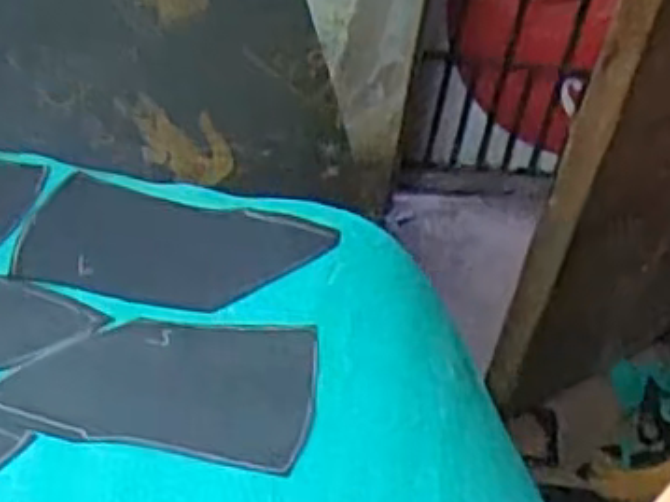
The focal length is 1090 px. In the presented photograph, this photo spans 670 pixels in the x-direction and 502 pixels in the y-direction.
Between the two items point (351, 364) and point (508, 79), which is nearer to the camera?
point (351, 364)

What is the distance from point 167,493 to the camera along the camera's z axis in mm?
493

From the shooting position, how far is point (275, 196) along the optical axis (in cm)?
65.0

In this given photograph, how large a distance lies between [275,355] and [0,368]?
0.140 m

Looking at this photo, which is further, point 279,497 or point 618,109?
point 618,109

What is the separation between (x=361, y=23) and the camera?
1.464 meters

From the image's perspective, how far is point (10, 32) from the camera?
80.2 cm

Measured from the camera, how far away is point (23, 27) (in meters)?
0.820

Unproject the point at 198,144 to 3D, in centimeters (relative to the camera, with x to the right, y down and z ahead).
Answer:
(-8.8, -6.9, 70.3)

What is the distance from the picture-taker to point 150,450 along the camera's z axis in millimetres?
509

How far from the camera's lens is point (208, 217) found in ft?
2.142

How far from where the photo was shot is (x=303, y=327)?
22.40 inches

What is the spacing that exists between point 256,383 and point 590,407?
40.75 inches

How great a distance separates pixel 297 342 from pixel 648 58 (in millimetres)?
716

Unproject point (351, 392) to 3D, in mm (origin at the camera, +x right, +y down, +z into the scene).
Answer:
(8, 71, 546)

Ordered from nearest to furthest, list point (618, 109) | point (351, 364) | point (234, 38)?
point (351, 364), point (234, 38), point (618, 109)

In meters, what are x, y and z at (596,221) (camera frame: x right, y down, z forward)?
(0.306, -0.035, 1.315)

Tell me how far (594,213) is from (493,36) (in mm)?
525

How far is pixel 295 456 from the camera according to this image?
1.677 ft

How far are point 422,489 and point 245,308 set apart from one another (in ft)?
0.450

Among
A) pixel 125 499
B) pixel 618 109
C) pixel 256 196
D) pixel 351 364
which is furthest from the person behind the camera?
pixel 618 109

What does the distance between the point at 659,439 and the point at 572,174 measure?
1.453ft

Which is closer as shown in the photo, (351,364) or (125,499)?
(125,499)
